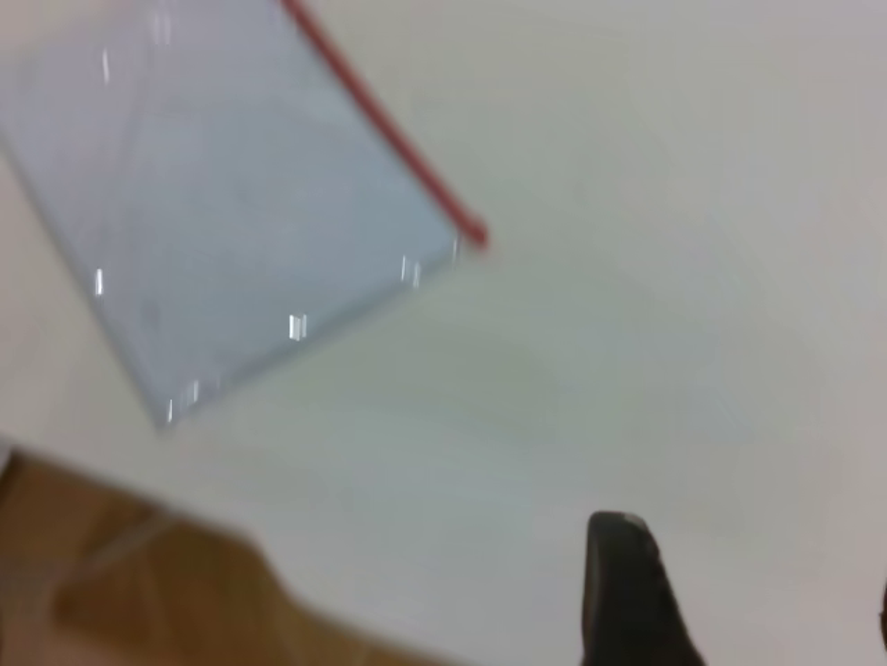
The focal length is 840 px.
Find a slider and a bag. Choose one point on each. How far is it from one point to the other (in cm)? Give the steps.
Slider: at (474, 239), depth ~ 55.7 cm
Bag: at (222, 194), depth ~ 56.4 cm
Difference across the image ~ 17.1 cm
Depth difference = 56.4 - 55.7 = 0.7 cm
Straight-line distance = sqrt(difference across the image**2 + depth difference**2) = sqrt(17.1**2 + 0.7**2) = 17.1 cm
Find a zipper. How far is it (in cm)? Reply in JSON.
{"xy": [373, 117], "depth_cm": 59.6}
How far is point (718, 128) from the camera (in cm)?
59.7
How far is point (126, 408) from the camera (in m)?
0.503
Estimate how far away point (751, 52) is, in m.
0.630
